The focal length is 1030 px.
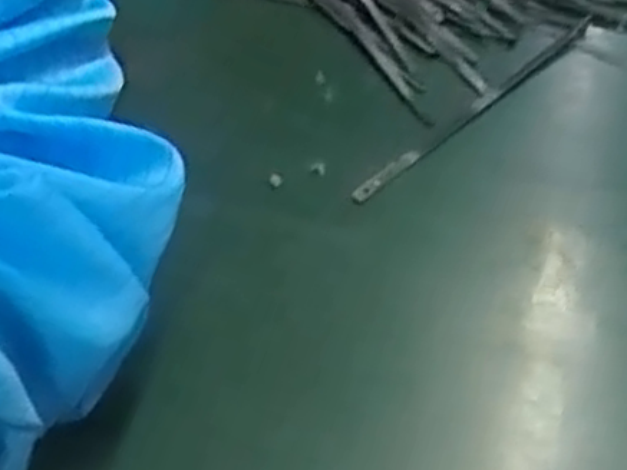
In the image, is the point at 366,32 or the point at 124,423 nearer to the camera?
the point at 124,423

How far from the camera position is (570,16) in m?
0.38

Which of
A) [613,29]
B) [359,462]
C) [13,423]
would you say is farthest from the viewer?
[613,29]

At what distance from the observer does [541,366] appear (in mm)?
263

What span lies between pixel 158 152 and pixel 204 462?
0.08m

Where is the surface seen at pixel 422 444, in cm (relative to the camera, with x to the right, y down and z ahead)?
(2.7, 5.2, 25.3)

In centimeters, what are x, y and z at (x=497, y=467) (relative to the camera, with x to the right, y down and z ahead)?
(4.4, 5.6, 24.5)

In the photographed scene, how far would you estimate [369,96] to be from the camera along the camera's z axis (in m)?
0.36

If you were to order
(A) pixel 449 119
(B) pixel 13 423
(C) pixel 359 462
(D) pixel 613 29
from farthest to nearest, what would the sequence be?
(D) pixel 613 29 > (A) pixel 449 119 > (C) pixel 359 462 > (B) pixel 13 423

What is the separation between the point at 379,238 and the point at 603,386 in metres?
0.08

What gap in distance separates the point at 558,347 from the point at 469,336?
24 mm

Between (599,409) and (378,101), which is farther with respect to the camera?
(378,101)

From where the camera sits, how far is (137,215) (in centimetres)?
25.0

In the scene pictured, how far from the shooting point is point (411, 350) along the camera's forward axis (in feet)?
0.90

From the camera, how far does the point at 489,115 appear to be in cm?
34.3

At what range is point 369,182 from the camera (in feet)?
1.04

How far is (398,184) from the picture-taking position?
1.052 feet

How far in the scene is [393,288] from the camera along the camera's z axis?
0.952ft

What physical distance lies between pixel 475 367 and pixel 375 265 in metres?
0.04

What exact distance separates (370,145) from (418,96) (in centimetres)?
3.5

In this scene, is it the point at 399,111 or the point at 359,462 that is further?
the point at 399,111

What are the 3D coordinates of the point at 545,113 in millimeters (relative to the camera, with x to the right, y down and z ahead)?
(80, -42, 352)

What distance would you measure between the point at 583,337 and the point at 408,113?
4.51 inches
